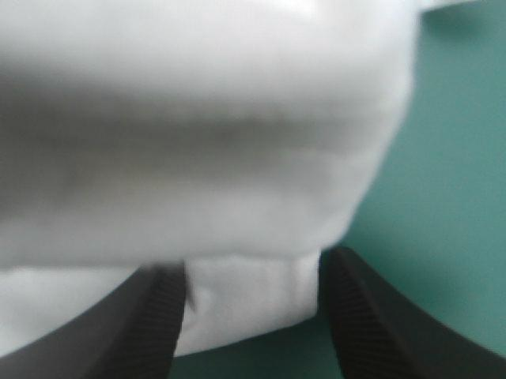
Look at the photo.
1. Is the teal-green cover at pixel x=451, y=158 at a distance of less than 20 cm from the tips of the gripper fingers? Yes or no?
yes
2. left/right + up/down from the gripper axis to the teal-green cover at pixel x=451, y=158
6.0 cm to the right, then 3.4 cm up
